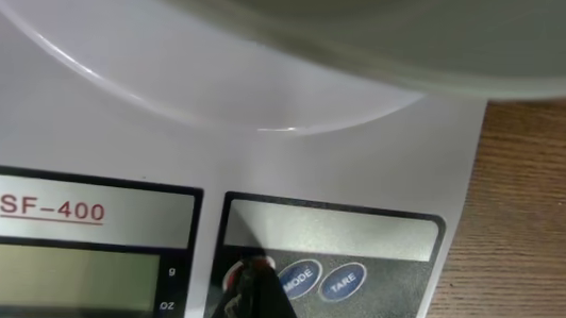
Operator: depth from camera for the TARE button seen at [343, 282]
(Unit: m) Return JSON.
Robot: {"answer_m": 0.103}
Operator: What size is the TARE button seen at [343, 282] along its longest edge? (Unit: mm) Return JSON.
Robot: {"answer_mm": 15}
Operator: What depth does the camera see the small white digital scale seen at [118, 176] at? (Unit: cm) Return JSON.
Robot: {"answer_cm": 8.3}
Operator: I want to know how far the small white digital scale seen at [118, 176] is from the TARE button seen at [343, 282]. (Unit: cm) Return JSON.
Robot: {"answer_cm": 7.0}
